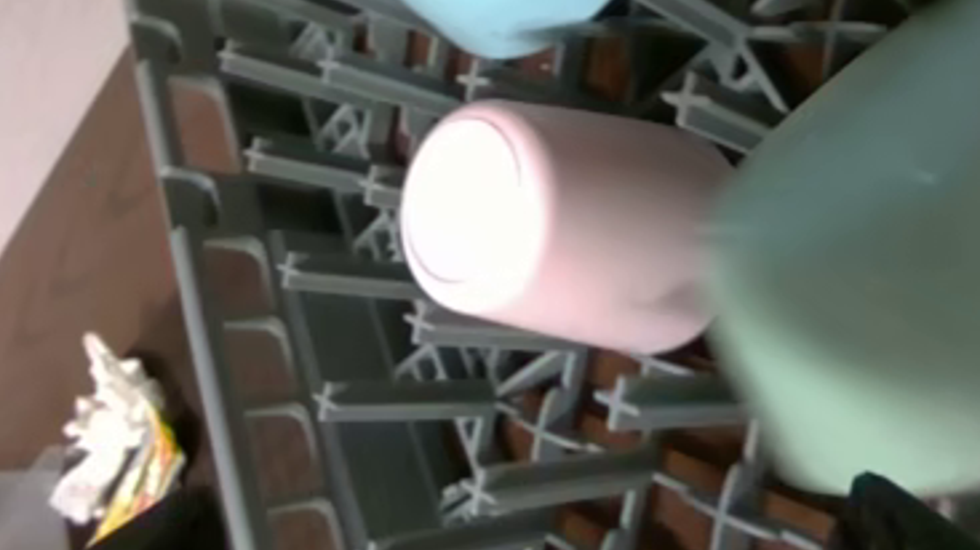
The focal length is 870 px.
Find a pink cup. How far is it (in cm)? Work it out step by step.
Position in the image: (556, 196)
Opposite edges: (543, 331), (580, 113)
Size in the image = sqrt((580 - 543)^2 + (331 - 113)^2) = 221 px
Actual size ≈ 6.0 cm
Distance = focal length * actual size / size in the image = 870 * 6.0 / 221 = 23.6 cm
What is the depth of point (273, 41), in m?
0.462
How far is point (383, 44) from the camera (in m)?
0.413
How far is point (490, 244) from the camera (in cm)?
22.1
